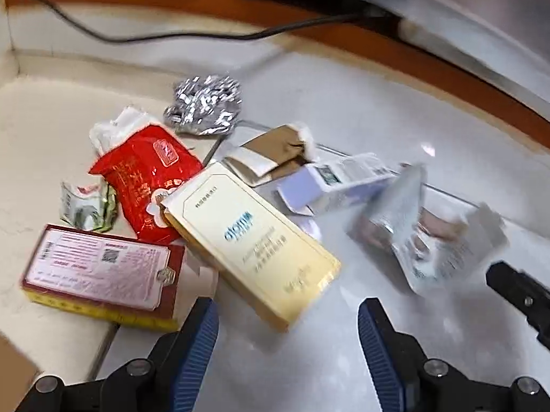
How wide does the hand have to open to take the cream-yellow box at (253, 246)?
Close to 5.9cm.
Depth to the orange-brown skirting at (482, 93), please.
Close to 30.1cm.
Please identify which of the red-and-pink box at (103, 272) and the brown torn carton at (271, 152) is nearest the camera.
Looks like the red-and-pink box.
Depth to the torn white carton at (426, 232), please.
The camera is 34.7cm from the torn white carton at (426, 232).
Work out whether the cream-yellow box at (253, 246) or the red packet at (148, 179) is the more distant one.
The red packet, I'd say.
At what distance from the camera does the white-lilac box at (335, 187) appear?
The depth is 31.5cm.
